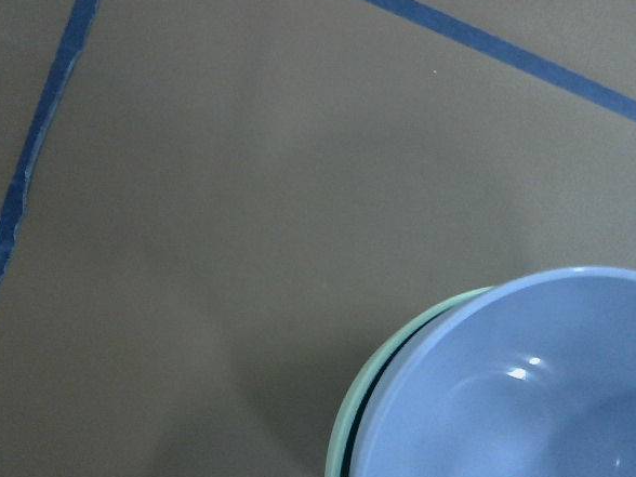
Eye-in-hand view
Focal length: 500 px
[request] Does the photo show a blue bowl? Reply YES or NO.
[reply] YES.
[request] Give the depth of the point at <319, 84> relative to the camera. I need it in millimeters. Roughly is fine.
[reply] 230 millimetres from the camera.
